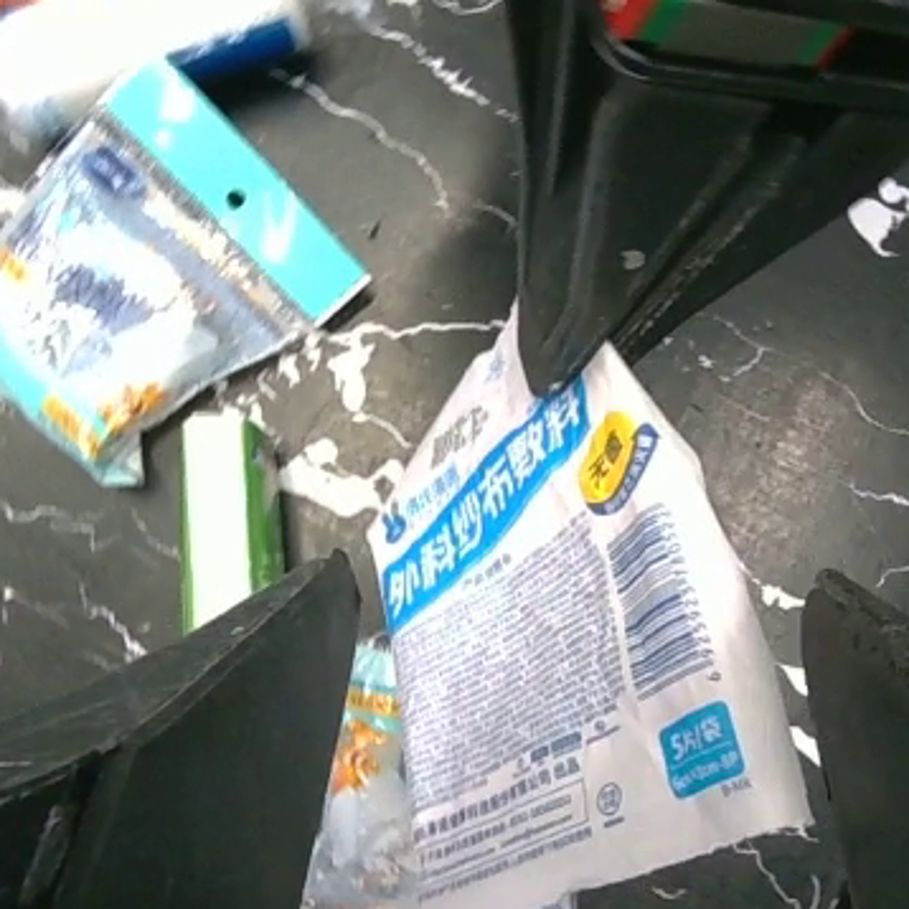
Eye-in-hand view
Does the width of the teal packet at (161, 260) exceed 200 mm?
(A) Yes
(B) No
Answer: (B) No
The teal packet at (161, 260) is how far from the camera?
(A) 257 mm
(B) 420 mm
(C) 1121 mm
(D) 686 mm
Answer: (A) 257 mm
